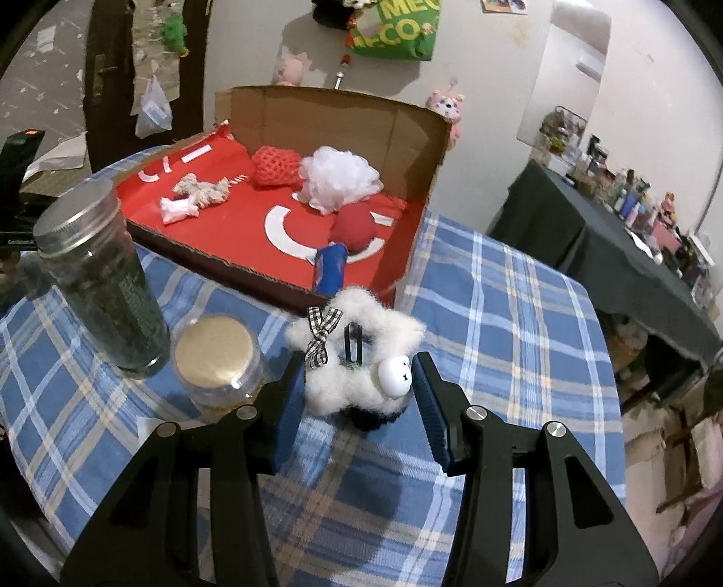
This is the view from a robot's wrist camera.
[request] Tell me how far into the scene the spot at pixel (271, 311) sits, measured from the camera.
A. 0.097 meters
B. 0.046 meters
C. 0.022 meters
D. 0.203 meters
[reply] D
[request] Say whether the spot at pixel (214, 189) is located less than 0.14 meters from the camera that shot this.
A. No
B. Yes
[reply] A
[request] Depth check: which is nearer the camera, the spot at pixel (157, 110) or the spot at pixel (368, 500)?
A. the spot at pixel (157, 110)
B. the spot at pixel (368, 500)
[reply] B
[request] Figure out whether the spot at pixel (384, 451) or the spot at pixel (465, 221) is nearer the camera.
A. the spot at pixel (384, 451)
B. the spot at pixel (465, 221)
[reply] A
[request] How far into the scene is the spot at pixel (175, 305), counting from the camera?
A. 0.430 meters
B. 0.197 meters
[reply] B
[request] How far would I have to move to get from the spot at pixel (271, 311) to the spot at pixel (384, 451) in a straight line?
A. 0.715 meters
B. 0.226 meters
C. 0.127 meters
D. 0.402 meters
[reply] C
